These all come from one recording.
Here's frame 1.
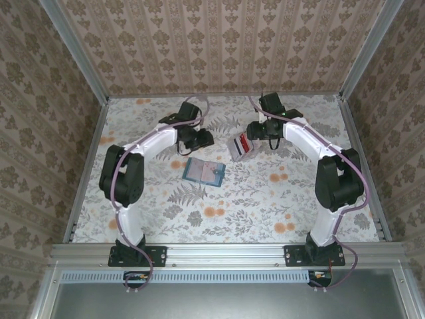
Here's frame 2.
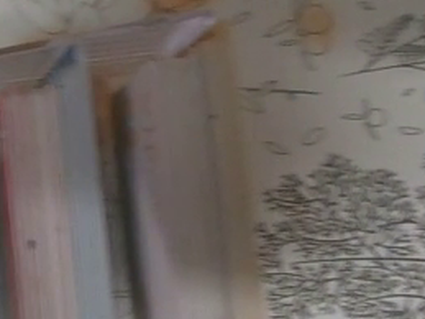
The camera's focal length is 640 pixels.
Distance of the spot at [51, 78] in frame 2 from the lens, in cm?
14.9 centimetres.
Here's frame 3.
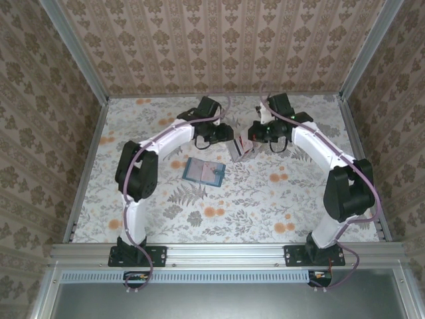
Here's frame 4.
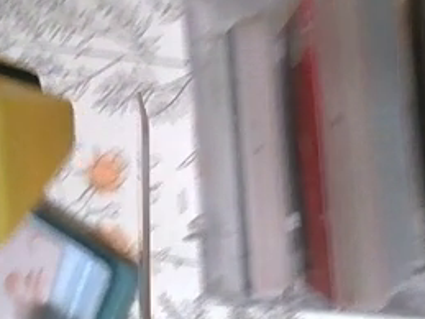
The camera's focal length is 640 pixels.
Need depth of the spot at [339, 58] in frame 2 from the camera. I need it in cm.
21.0 centimetres.
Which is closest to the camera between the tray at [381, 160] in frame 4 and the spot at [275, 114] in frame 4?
The tray at [381, 160] in frame 4.
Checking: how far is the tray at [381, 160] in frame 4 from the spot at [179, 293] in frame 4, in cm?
12.6 centimetres.
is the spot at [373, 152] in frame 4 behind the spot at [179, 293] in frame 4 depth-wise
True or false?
False.
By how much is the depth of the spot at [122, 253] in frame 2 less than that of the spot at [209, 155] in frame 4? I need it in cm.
11.3 centimetres.
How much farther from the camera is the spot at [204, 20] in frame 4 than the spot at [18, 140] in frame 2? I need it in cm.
11.7 centimetres.
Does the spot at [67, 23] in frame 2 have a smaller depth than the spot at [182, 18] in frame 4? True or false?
True.
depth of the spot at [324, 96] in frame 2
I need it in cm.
21.0 centimetres.
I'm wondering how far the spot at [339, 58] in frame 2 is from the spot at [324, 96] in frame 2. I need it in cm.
1.3 centimetres.
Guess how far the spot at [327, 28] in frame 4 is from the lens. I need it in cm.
17.3 centimetres.
